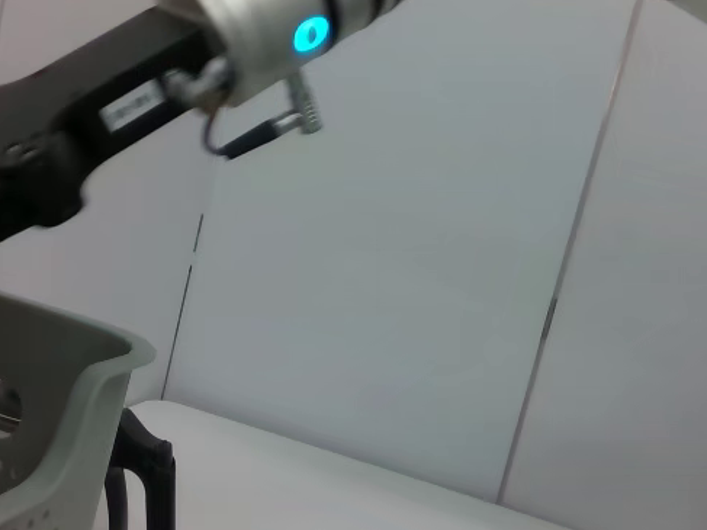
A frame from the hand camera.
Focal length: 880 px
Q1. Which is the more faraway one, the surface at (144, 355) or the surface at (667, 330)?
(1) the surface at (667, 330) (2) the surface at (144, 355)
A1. 1

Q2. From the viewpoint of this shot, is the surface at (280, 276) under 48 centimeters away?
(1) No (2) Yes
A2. 1

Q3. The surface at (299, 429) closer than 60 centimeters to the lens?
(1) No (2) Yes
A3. 1

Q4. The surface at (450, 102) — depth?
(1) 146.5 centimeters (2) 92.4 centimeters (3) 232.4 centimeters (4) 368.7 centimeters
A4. 2

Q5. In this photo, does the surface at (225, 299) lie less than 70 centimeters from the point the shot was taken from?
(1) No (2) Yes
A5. 1

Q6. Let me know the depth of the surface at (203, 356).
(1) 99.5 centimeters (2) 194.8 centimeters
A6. 1

